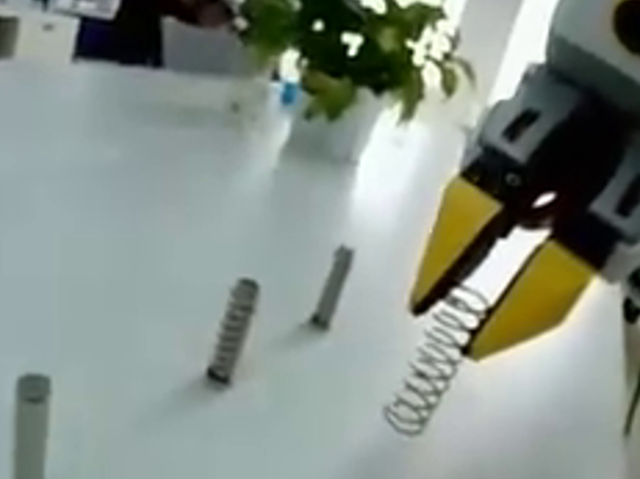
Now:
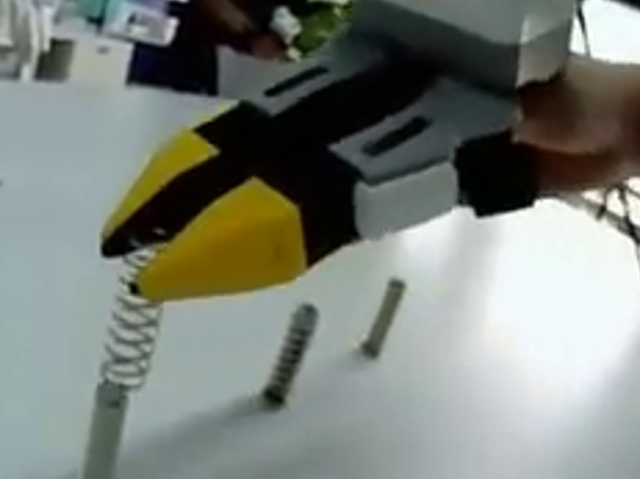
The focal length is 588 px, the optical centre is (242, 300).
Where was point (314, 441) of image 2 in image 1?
[263, 419]
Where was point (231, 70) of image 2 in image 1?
[176, 41]
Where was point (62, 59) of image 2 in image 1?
[7, 36]
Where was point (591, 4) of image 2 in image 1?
out of view
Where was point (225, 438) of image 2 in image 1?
[168, 422]
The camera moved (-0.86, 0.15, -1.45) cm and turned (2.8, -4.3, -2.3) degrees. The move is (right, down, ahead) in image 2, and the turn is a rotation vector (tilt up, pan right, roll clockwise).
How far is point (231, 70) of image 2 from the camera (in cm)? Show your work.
Same point in image 1: (176, 41)
Lens distortion: too large to triangulate
Depth ~ 151.8 cm
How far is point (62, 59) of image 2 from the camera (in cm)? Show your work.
Same point in image 1: (7, 36)
Lens distortion: too large to triangulate
Depth ~ 281.1 cm
